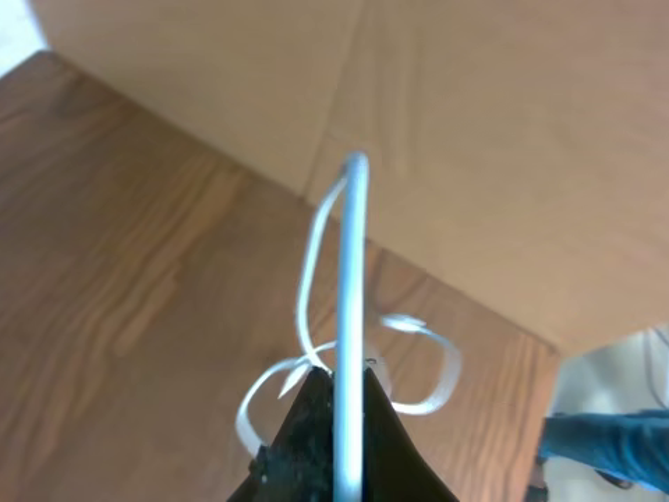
<question>Which has the larger depth value, pixel <103, 112> or pixel <421, 159>?</question>
<answer>pixel <103, 112></answer>
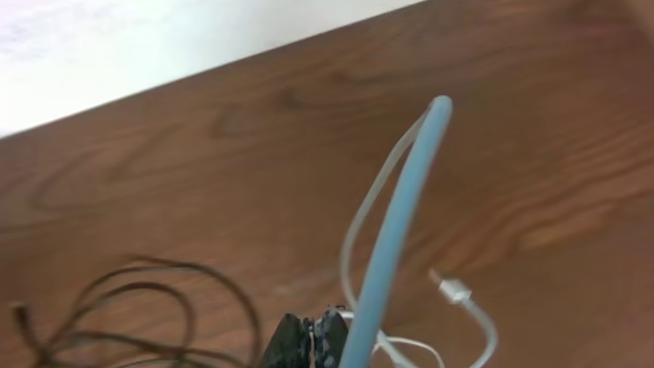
<question>Which has the larger depth value, pixel <286, 240> or pixel <505, 7>?</question>
<answer>pixel <505, 7></answer>
